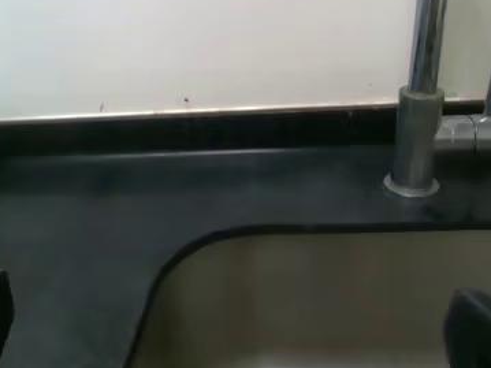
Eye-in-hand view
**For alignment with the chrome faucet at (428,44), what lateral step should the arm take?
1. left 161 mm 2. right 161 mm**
2

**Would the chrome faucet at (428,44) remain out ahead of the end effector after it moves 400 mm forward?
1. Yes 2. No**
2

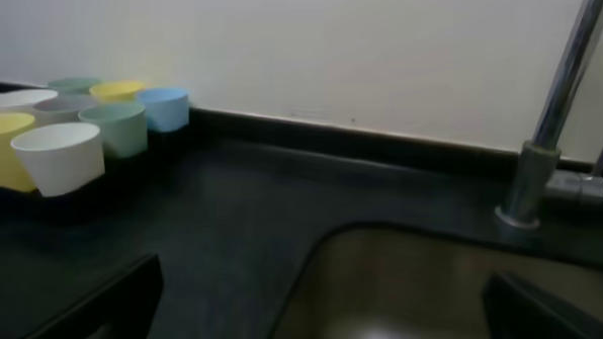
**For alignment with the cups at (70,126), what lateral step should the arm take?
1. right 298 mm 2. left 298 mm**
2

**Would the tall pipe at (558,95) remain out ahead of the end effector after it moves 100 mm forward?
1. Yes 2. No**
1

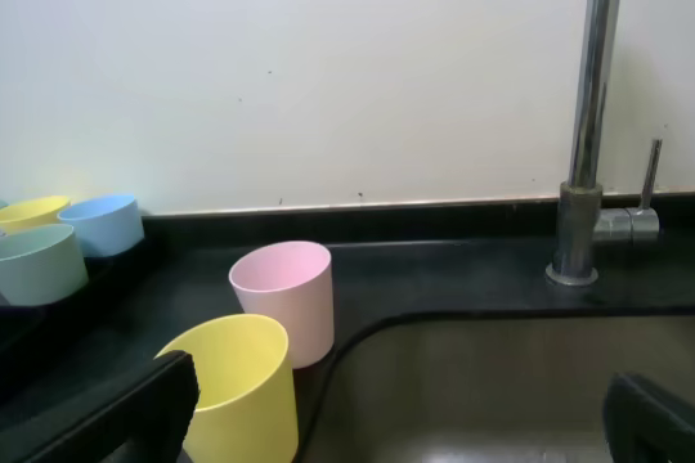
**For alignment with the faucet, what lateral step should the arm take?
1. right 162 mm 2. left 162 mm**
1

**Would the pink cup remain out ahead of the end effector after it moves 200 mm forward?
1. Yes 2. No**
2

